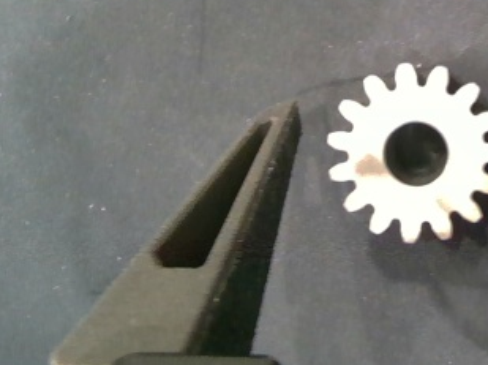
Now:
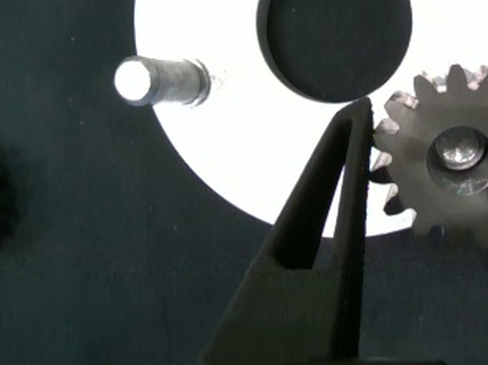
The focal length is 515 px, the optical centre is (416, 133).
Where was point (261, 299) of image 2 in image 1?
on the gripper
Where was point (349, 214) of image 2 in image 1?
on the gripper
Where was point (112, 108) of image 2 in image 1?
out of view
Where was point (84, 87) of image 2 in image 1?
out of view
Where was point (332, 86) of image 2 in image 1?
out of view
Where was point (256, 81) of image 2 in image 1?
out of view
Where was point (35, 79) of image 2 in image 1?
out of view
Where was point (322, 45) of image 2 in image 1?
out of view
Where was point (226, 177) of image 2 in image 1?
out of view
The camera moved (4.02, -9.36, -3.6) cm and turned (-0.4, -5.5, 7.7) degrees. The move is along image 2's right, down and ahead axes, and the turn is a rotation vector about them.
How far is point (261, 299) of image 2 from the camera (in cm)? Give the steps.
Same point in image 1: it moves with the camera, so can't triangulate
Estimated depth ≈ 7.2 cm
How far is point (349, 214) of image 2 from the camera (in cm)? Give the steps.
Same point in image 1: it moves with the camera, so can't triangulate
Estimated depth ≈ 8.8 cm
